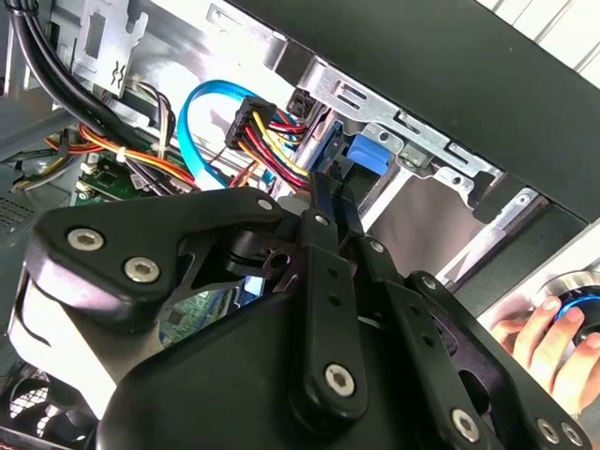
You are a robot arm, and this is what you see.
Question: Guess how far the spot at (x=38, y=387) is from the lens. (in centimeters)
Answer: about 34.5 centimeters

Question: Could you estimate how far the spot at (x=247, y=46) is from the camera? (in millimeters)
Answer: about 122 millimeters

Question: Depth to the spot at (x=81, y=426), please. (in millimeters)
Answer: about 328 millimeters

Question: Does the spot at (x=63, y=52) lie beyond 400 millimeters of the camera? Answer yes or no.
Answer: no

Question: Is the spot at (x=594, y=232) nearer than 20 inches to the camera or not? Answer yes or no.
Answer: yes

